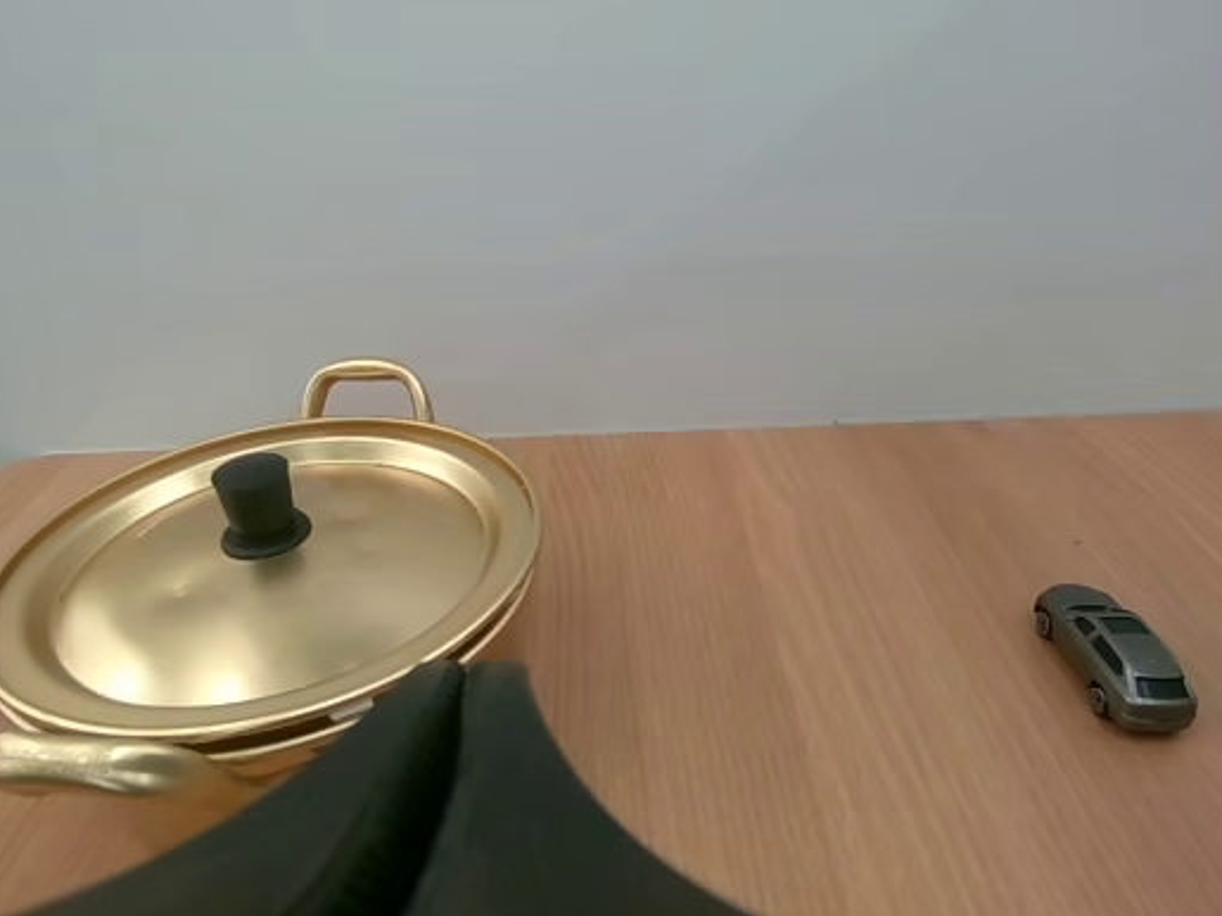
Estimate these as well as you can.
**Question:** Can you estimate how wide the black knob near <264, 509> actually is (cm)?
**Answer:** 2.0 cm.

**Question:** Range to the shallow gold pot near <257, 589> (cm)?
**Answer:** 26.3 cm.

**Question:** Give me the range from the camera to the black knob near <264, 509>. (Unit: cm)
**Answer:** 27.2 cm.

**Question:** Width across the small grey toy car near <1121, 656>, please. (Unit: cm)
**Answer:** 2.7 cm.

